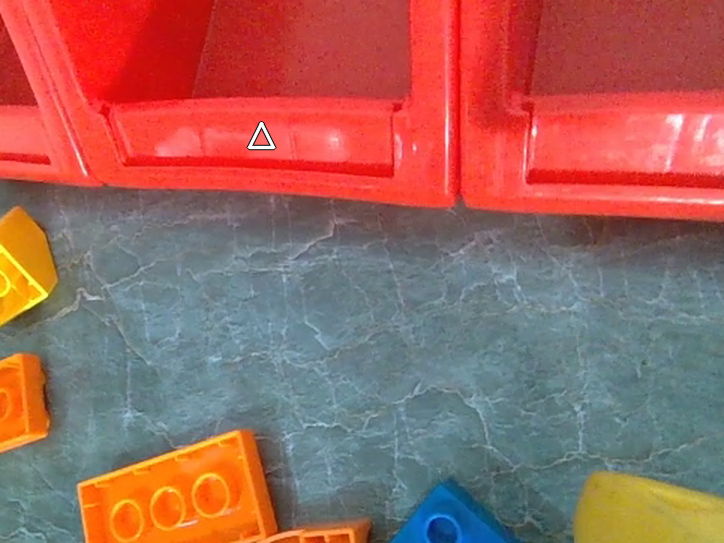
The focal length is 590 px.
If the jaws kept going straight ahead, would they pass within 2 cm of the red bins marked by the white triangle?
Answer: No
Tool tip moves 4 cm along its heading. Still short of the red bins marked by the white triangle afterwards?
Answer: Yes
